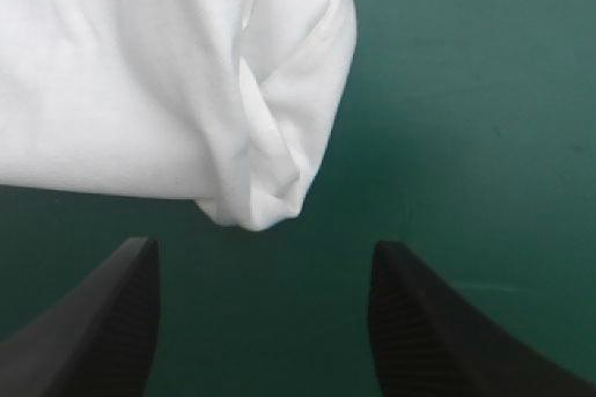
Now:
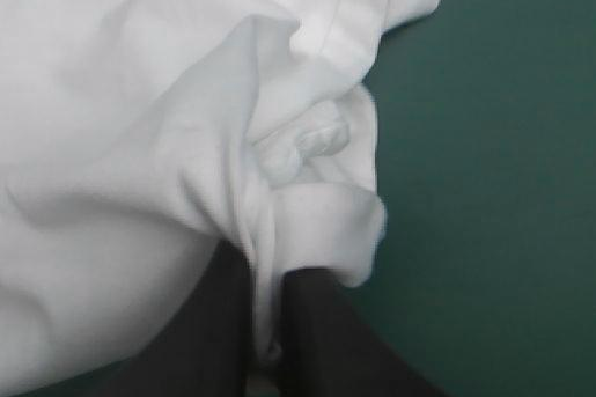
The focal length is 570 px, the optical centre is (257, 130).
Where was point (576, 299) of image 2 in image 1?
out of view
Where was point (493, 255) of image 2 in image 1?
out of view
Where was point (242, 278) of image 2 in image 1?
on the gripper
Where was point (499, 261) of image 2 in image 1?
out of view
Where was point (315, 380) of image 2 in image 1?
on the gripper
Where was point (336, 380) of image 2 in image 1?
on the gripper
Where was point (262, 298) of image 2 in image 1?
moved
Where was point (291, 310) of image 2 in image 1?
on the gripper
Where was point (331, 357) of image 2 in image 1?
on the gripper
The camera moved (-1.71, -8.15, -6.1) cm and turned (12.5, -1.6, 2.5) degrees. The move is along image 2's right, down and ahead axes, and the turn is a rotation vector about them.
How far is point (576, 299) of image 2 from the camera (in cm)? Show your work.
Match in image 1: out of view, so can't triangulate
Depth ≈ 23.6 cm
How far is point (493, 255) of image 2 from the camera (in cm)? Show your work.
Match in image 1: out of view, so can't triangulate
Depth ≈ 24.0 cm
